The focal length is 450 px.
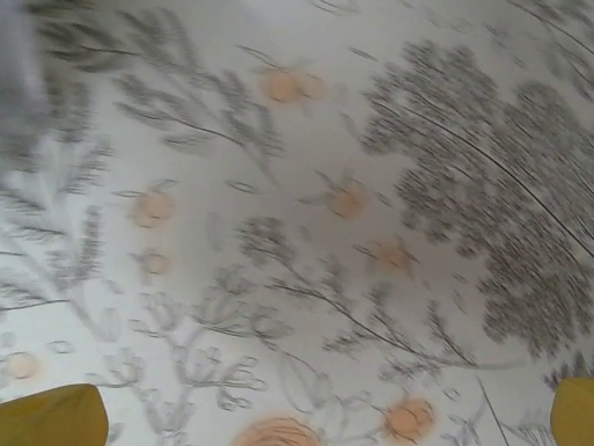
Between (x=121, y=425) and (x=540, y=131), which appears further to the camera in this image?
(x=540, y=131)

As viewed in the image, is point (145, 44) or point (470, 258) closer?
point (145, 44)

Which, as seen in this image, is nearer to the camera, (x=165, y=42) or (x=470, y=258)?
(x=165, y=42)

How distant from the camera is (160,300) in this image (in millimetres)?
160

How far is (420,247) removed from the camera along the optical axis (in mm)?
176

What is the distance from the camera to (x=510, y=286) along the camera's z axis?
18.4 centimetres

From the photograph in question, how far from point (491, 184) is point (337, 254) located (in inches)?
2.76

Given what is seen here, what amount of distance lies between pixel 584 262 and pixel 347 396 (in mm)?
118

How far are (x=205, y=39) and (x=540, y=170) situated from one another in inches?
5.56

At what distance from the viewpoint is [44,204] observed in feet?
0.500

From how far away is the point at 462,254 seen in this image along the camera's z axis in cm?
17.9

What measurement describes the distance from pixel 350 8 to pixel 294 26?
22 mm

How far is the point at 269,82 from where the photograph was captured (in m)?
0.162

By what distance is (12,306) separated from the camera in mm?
153

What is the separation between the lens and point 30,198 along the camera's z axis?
0.152m

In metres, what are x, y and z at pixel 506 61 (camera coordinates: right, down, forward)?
(0.085, -0.065, 0.177)

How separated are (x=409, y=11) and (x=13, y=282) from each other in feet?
0.555

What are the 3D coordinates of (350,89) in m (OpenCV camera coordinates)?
(0.020, -0.049, 0.167)

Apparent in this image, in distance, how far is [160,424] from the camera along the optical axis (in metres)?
0.163

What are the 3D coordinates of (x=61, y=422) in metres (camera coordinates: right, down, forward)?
(-0.042, 0.035, 0.082)

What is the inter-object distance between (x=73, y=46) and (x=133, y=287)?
8.2 centimetres
